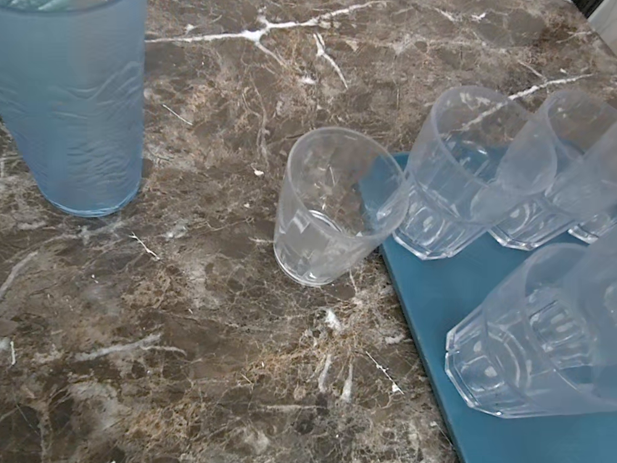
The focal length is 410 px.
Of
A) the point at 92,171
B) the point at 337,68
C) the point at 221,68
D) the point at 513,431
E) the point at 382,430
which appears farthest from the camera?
the point at 337,68

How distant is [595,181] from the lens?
0.343 m

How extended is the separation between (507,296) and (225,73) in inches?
10.99

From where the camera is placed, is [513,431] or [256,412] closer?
[256,412]

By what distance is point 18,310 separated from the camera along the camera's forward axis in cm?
22.5

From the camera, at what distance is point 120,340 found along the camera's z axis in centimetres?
23.4

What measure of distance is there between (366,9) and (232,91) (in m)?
0.209

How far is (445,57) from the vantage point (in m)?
0.483

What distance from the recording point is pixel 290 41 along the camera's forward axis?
16.46 inches

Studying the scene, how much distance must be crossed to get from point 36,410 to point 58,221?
111mm

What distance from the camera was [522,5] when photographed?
59.4cm

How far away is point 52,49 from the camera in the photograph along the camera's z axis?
0.533 feet

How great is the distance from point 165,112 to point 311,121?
0.405ft

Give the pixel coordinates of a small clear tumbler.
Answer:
(326, 212)

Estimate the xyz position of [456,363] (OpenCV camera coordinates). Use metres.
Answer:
(0.095, 0.081, 0.271)

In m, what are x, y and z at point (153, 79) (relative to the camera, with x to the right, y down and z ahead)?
(-0.127, -0.115, 0.342)

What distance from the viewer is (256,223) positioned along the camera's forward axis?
0.997ft

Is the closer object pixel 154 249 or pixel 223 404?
pixel 223 404
